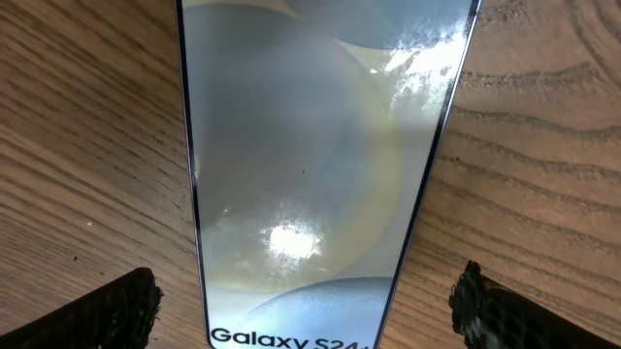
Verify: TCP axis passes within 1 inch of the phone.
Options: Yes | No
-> No
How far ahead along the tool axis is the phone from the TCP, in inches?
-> 0.8 inches.
